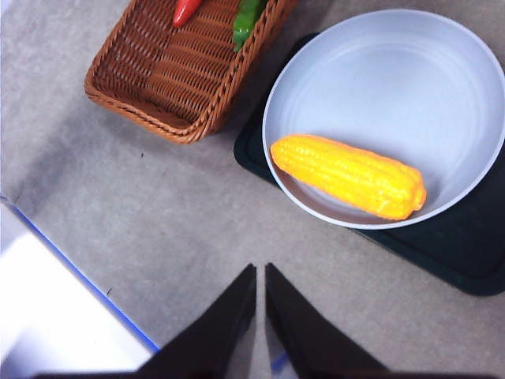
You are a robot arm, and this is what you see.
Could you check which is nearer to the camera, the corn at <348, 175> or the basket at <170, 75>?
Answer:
Closer: the corn
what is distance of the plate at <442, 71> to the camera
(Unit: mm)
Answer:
Somewhere near 312 millimeters.
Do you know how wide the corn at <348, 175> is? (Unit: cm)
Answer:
Close to 4.5 centimeters.
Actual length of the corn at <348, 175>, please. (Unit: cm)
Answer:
Approximately 13.5 centimeters.
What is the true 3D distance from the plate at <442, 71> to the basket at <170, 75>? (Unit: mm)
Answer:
Somewhere around 298 millimeters.
